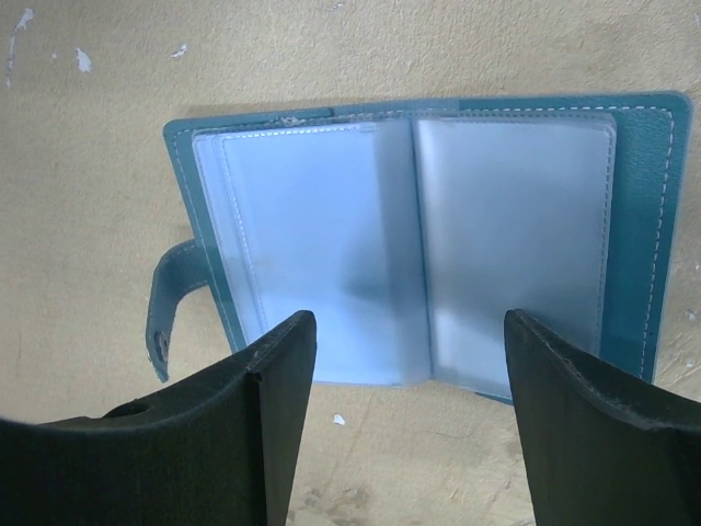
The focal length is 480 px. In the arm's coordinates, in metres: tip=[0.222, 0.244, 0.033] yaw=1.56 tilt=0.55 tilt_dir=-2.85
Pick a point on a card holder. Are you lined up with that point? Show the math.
Card holder: pixel (644, 219)
Going straight down, the gripper lands at: (420, 292)
Offset right in the picture ≈ 0.070 m
Offset up in the picture ≈ 0.030 m
Picture right, in the arm's axes = (cos(yaw), sin(yaw)) = (cos(1.56), sin(1.56)) = (0.011, 1.000)
Picture up, in the arm's axes = (-sin(yaw), cos(yaw)) = (-1.000, 0.011)
Move = offset right × picture right + offset up × picture up = 0.070 × (0.011, 1.000) + 0.030 × (-1.000, 0.011) = (-0.029, 0.070) m
Target = tip + move = (0.222, 0.244) + (-0.029, 0.070) = (0.193, 0.314) m
Length of the move = √((-0.029)² + 0.070²) = 0.076 m
Lined up (within 0.02 m)? 0.076 ≥ 0.02, so no
